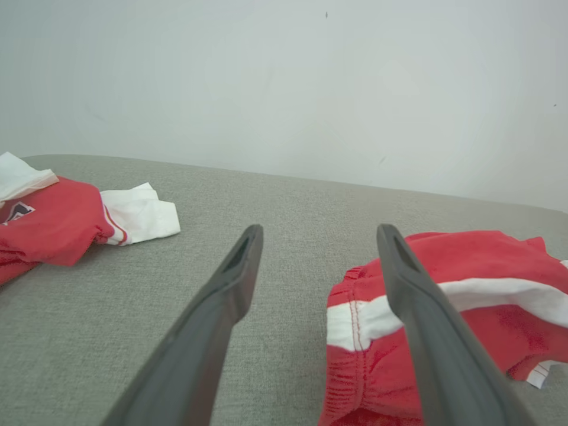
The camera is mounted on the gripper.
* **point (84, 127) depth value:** 54.0 centimetres
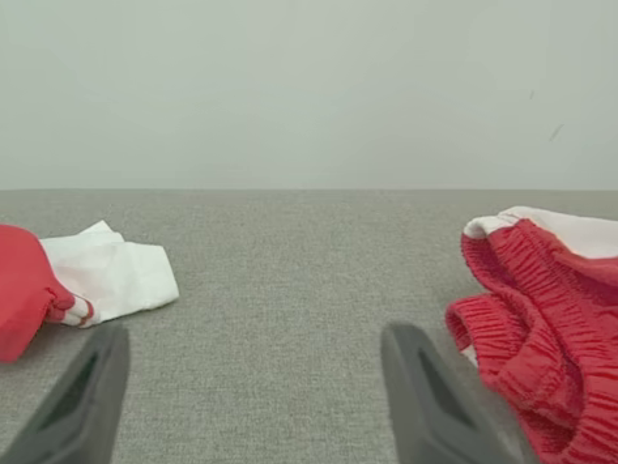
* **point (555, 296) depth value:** 25.5 centimetres
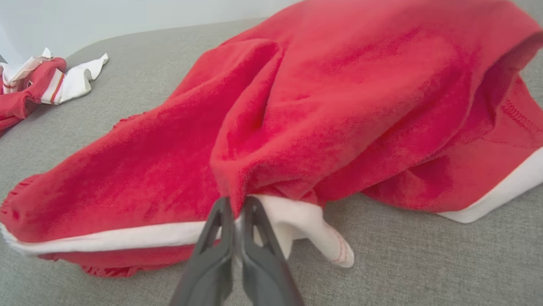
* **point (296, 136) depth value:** 10.6 centimetres
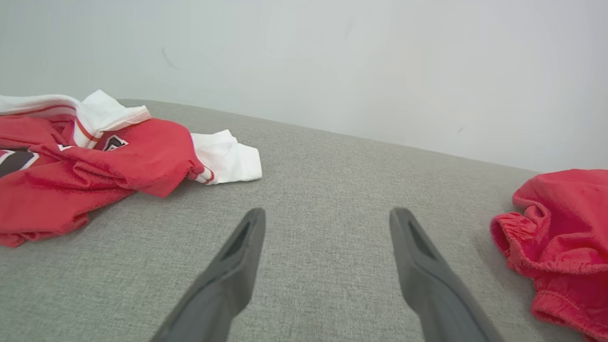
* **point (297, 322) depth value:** 17.5 centimetres
